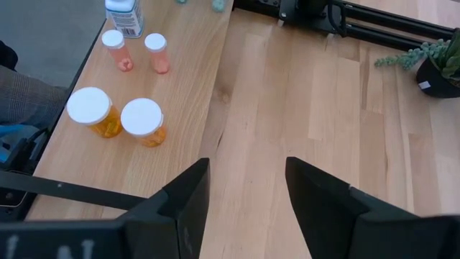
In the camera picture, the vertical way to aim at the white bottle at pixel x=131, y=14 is up.
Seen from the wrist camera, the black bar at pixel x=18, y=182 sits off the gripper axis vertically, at 39 millimetres down.
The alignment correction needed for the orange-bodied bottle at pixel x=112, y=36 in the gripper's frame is 165 millimetres to the left and 60 millimetres up.
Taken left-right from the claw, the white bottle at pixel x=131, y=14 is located 153 millimetres to the left.
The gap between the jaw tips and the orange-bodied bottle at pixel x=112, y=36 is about 286 millimetres.
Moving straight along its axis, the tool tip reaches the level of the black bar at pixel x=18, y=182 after 43 millimetres.
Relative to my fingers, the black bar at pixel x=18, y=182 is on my left.
